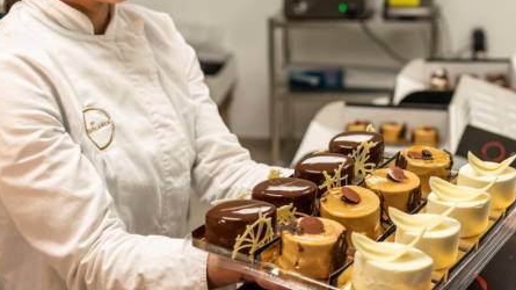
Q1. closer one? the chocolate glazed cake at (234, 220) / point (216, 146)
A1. chocolate glazed cake at (234, 220)

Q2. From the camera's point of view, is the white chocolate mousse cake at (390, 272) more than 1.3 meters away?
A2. no

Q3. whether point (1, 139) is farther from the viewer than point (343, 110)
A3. no

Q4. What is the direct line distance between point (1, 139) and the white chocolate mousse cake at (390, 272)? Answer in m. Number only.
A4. 0.442

